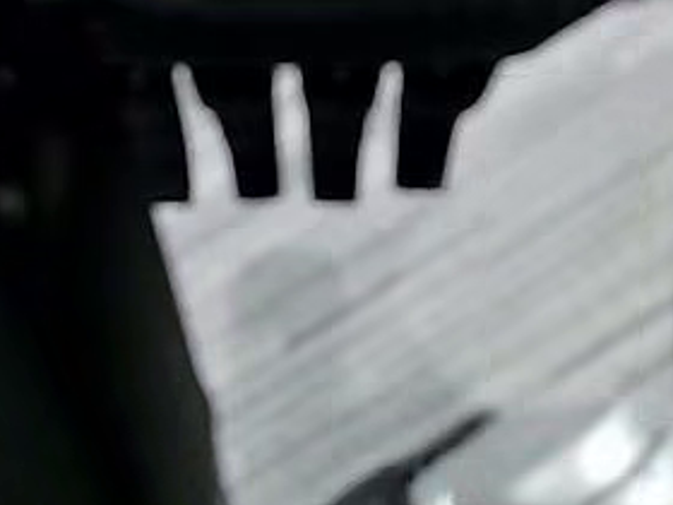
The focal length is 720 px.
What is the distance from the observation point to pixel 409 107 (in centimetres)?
13.8

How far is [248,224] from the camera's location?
0.622m

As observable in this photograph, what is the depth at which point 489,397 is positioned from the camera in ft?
1.926

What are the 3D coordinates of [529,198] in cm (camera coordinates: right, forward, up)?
(16.1, 60.6, 4.6)

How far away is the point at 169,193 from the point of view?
13.5cm

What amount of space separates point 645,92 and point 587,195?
0.103 meters

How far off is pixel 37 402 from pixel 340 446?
0.549 metres

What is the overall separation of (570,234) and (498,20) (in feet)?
1.842

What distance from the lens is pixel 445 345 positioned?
594mm

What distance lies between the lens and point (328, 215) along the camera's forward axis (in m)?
0.618

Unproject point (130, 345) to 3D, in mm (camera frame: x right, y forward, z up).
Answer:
(-18, 64, -8)

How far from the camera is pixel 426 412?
23.16 inches

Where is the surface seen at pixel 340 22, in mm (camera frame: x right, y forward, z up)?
(0, 62, 20)

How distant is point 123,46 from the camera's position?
0.205 ft

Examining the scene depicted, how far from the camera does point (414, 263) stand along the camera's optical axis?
60.6 cm

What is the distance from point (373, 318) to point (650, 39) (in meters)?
0.334

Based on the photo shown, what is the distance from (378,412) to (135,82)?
21.32 inches
